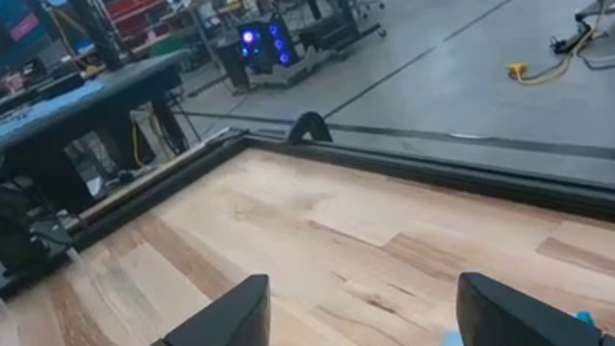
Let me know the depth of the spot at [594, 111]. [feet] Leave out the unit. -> 7.6
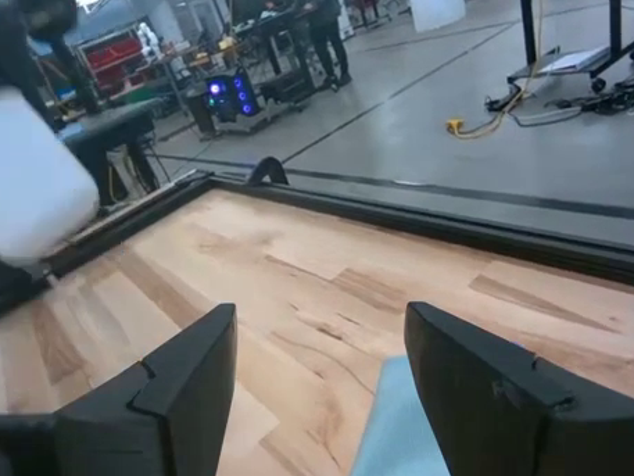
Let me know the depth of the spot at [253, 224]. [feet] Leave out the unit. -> 2.0
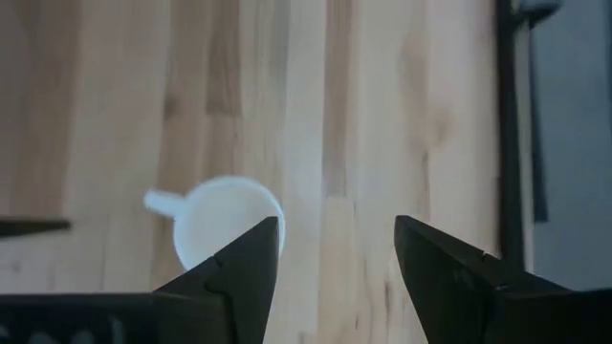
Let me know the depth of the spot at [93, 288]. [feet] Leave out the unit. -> 1.0
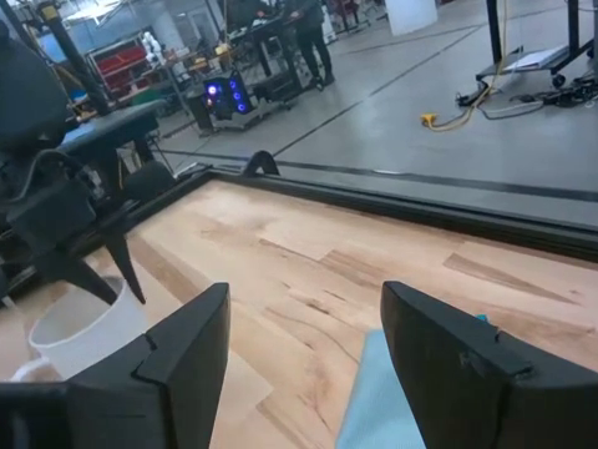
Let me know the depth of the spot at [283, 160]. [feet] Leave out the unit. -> 11.6
